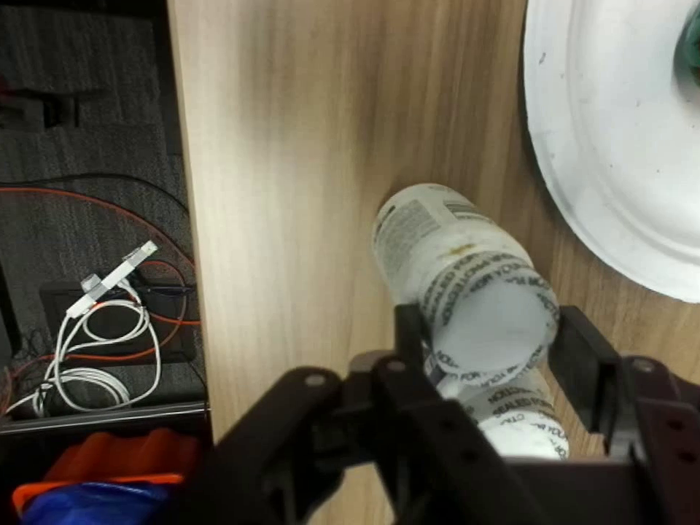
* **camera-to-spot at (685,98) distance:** 8.2 in.
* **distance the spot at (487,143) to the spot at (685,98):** 3.3 in.
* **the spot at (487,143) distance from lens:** 8.5 in.
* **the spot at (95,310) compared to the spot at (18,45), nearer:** The spot at (18,45).
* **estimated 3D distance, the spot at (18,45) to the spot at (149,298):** 24.5 in.
